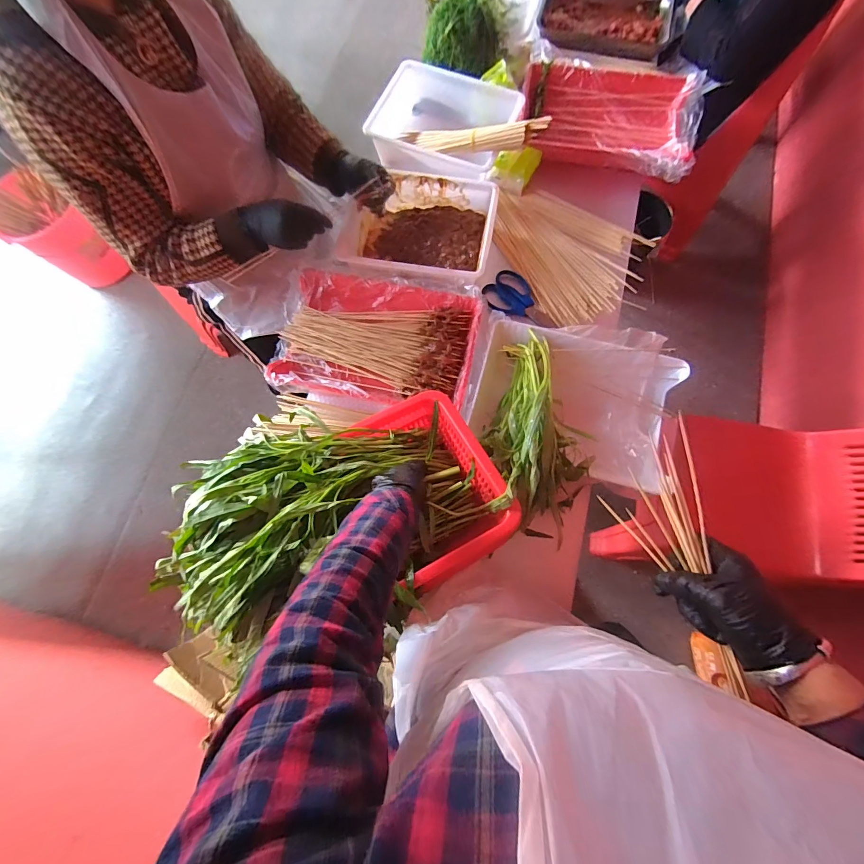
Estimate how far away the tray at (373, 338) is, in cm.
80.0
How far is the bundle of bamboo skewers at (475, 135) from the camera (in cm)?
83.8
